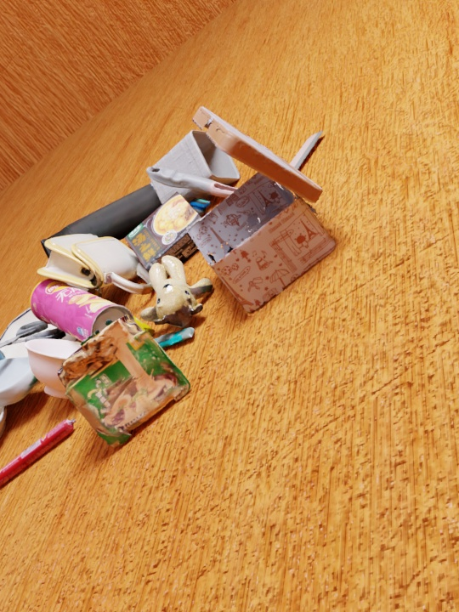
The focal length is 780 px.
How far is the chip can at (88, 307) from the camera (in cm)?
113.4
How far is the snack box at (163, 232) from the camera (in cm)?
120.7
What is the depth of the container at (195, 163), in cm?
129.2
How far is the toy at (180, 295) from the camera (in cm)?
102.9
